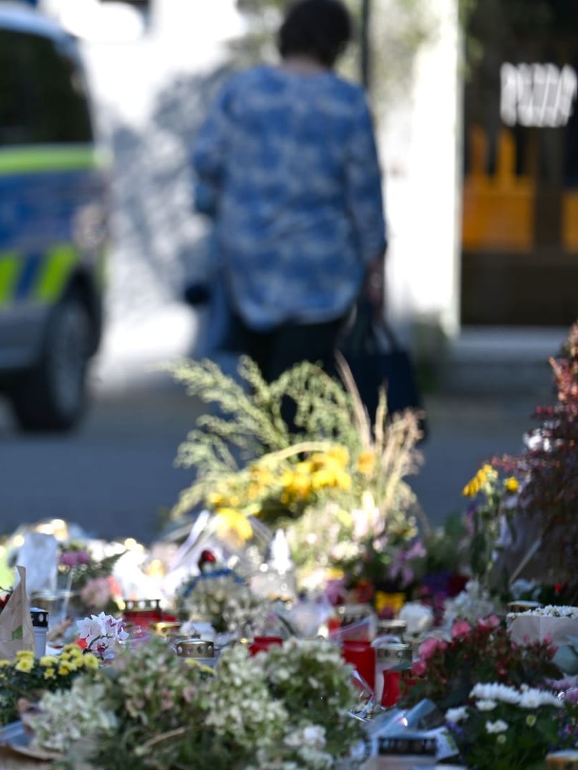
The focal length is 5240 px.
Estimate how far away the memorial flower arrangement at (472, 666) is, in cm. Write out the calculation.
Opposite edges: (406, 693), (554, 655)
Physical span ≈ 23.4 cm
Span in the image = sqrt((554 - 406)^2 + (693 - 655)^2) = 153 px
Depth = focal length * physical span / span in the image = 5240 * 23.4 / 153 = 801.4 cm
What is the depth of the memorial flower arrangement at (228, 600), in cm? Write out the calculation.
Opposite edges: (184, 585), (264, 619)
Physical span ≈ 18.4 cm
Span in the image = sqrt((264 - 184)^2 + (619 - 585)^2) = 87 px
Depth = focal length * physical span / span in the image = 5240 * 18.4 / 87 = 1108.2 cm
